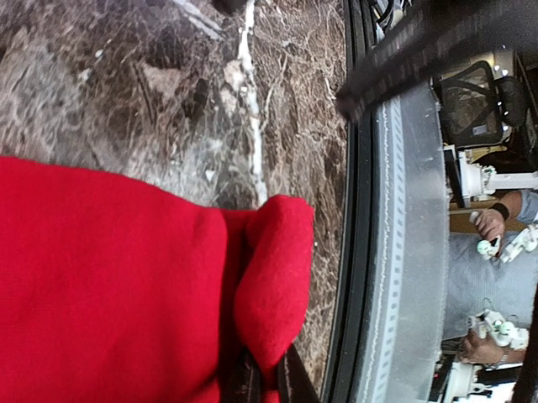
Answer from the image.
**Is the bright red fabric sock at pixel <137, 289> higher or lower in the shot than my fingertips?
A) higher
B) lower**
A)

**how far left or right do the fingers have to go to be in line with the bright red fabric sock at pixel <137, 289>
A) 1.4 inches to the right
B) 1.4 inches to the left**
B)

